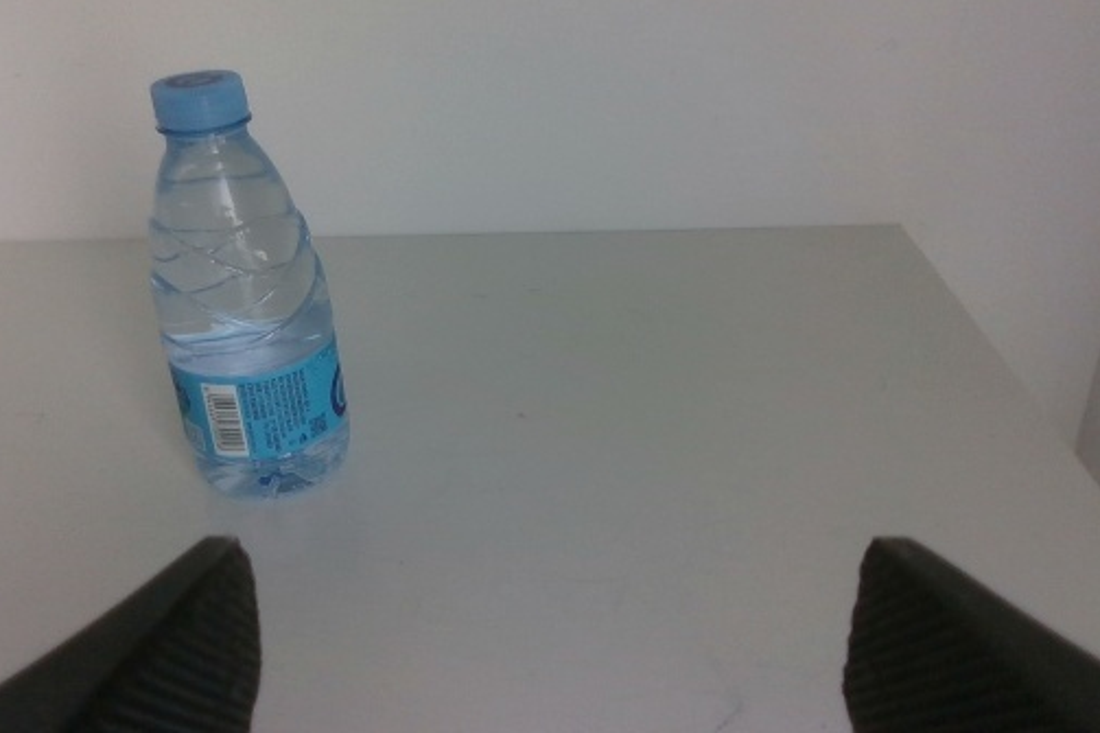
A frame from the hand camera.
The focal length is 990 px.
the depth at the bottle? Reply in plain English. Close to 364 millimeters.
What is the real-world size of the bottle at its longest? Reply in plain English. close to 168 millimeters
The cap — how wide is it in reality? Reply in plain English. I'd put it at 30 millimeters.
What's the actual width across the bottle? Reply in plain English. I'd put it at 62 millimeters.
What's the range from the camera to the cap? Reply in plain English. That's 335 millimeters.
What distance is the printed label from the camera at? Reply in plain English. The camera is 385 millimeters from the printed label.
